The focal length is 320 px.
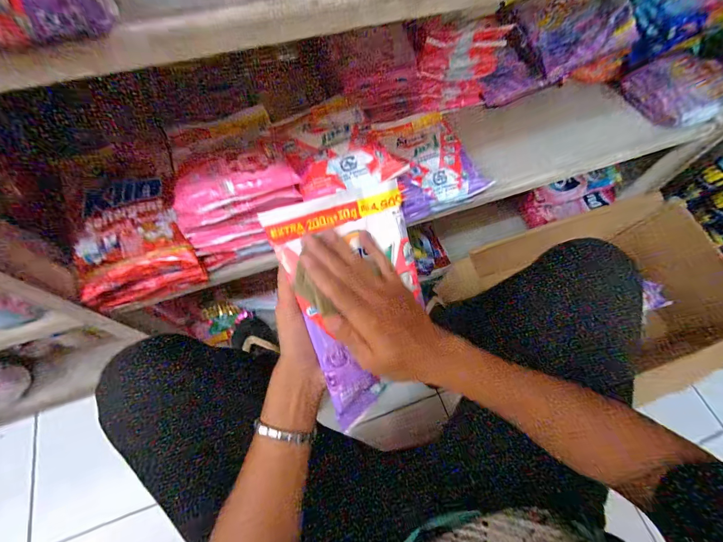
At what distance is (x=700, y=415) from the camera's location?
84.6 cm

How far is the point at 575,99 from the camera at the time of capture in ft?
2.419

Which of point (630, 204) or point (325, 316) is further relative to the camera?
point (630, 204)

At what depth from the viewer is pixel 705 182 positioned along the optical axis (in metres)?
0.792

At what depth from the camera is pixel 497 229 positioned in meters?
0.956

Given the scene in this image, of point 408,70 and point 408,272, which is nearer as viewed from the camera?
point 408,272

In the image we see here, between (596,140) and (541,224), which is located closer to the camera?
(596,140)

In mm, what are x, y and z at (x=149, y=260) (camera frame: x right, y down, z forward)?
(-288, -14, 439)

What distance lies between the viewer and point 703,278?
0.822 metres

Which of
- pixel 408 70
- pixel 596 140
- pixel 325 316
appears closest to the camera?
pixel 325 316

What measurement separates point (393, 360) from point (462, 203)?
348 mm

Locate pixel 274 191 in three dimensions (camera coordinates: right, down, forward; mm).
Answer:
(-118, -107, 440)

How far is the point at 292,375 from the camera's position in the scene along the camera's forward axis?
30.6 centimetres

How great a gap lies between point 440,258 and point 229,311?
1.883 feet

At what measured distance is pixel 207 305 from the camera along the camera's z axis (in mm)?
804

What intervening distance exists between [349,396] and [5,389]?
890 mm

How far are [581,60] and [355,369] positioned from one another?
0.797m

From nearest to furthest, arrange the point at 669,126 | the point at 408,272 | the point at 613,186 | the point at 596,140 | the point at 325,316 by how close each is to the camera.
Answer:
the point at 325,316
the point at 408,272
the point at 669,126
the point at 596,140
the point at 613,186

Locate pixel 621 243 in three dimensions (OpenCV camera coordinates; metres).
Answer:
(0.792, -0.085, 0.987)

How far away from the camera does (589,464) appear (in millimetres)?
361

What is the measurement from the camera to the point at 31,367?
0.755 m

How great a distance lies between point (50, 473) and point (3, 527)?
0.445 meters

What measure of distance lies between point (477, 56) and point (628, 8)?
0.334 metres
